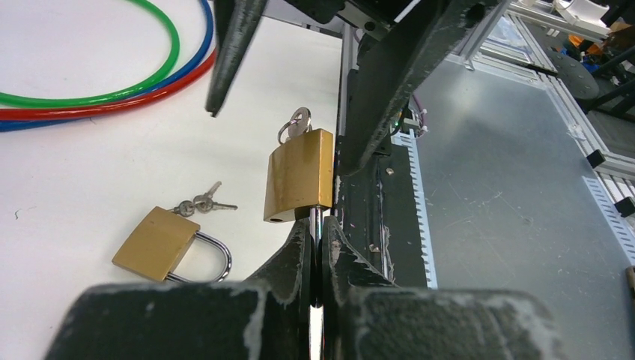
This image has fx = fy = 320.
[request] Distance, pixel [554, 20] to pixel [195, 193], in millimetres?
[reply] About 1268mm
[request] Which sits closer to the camera, pixel [541, 44] or pixel [611, 111], in this frame?
[reply] Pixel [541, 44]
[request] Find the distance between pixel [541, 44] and pixel [114, 70]. (in millimetres)
[reply] About 1159mm
[request] Compute the depth of pixel [114, 70] in camera coordinates. (in millimetres)
[reply] About 447mm
[request] Tell which is farther away: pixel [554, 20] or pixel [452, 84].
[reply] Pixel [554, 20]
[request] What's the camera depth reading for pixel [99, 192], in millimetres?
[reply] About 339mm
